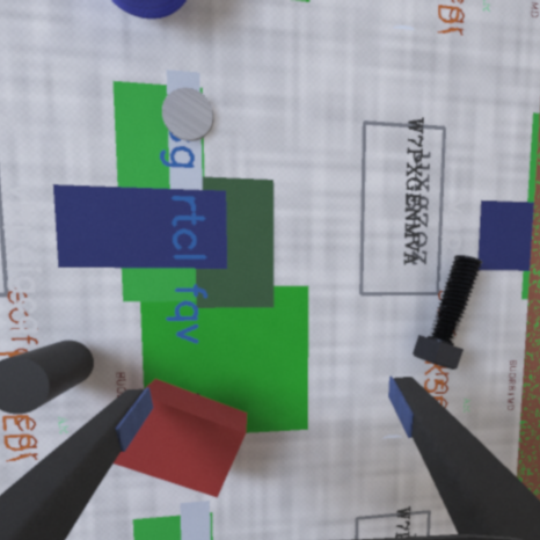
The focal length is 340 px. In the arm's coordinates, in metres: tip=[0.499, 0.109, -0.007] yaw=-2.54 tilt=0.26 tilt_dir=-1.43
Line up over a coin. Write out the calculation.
Coin: pixel (188, 114)
Spot straight below the gripper: (267, 367)
Gap right in the picture ~ -0.026 m
Gap up in the picture ~ 0.104 m
Picture right, in the arm's axes = (cos(yaw), sin(yaw)) = (cos(-2.54), sin(-2.54)) = (-0.824, -0.566)
Picture up, in the arm's axes = (-sin(yaw), cos(yaw)) = (0.566, -0.824)
Move = gap right * picture right + gap up * picture up = -0.026 * (-0.824, -0.566) + 0.104 * (0.566, -0.824) = (0.080, -0.071) m
New position = tip + move = (0.499, 0.109) + (0.080, -0.071) = (0.579, 0.038) m
Distance to move = sqrt(0.080**2 + (-0.071)**2) = 0.107 m
Lined up already (within 0.02 m)? 0.107 >= 0.02, so no
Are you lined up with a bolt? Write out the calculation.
Bolt: pixel (450, 315)
Spot straight below the gripper: (267, 367)
Gap right in the picture ~ 0.079 m
Gap up in the picture ~ 0.020 m
Picture right, in the arm's axes = (cos(yaw), sin(yaw)) = (cos(-2.54), sin(-2.54)) = (-0.824, -0.566)
Picture up, in the arm's axes = (-sin(yaw), cos(yaw)) = (0.566, -0.824)
Move = gap right * picture right + gap up * picture up = 0.079 * (-0.824, -0.566) + 0.020 * (0.566, -0.824) = (-0.054, -0.061) m
New position = tip + move = (0.499, 0.109) + (-0.054, -0.061) = (0.445, 0.048) m
Distance to move = sqrt((-0.054)**2 + (-0.061)**2) = 0.081 m
Lined up (within 0.02 m)? 0.081 >= 0.02, so no
